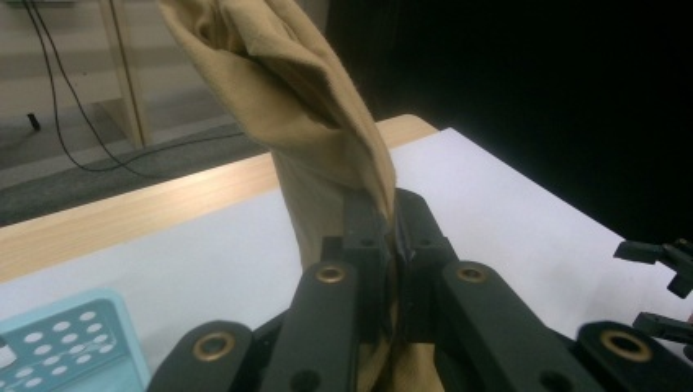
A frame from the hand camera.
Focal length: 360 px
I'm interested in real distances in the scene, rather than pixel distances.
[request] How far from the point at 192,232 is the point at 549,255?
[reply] 0.47 meters
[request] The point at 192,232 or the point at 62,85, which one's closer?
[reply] It's the point at 192,232.
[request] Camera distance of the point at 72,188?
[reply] Approximately 1.22 meters.
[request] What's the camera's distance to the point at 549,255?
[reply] I'd estimate 0.50 meters.
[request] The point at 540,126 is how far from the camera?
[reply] Looks like 0.98 meters.
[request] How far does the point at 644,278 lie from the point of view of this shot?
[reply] About 0.50 meters.
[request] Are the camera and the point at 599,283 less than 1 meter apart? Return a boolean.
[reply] True
